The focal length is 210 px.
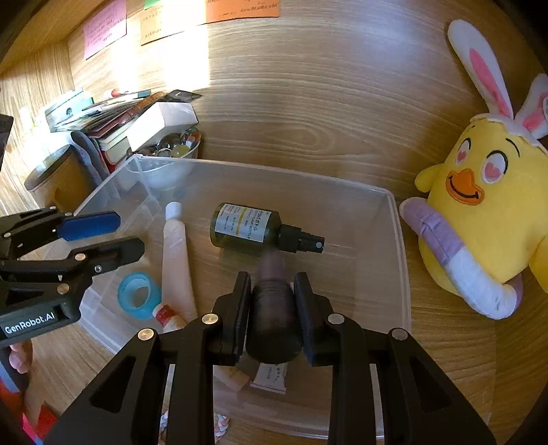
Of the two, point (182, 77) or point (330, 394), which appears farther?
point (182, 77)

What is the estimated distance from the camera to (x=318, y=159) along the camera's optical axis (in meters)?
0.254

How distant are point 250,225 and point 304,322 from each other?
0.318 feet

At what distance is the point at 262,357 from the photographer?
0.082 m

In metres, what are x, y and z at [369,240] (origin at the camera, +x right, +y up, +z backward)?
(0.085, -0.012, -0.168)

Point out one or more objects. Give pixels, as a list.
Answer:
- yellow plush chick (486, 209)

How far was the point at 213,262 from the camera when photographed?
0.188m

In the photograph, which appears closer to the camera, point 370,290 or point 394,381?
point 394,381

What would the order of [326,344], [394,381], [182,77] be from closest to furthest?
[394,381] < [326,344] < [182,77]

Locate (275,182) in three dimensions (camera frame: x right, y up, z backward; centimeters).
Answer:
(0.4, 3.6, -16.7)

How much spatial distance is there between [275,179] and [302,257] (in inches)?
2.94

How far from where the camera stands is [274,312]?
0.093 meters

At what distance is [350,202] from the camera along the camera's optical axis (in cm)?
16.0

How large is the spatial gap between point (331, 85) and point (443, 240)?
186mm

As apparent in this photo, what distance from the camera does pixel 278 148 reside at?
0.851 ft

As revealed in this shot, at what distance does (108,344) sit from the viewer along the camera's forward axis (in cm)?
12.5

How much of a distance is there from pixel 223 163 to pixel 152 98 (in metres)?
0.153

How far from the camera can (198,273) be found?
0.592ft
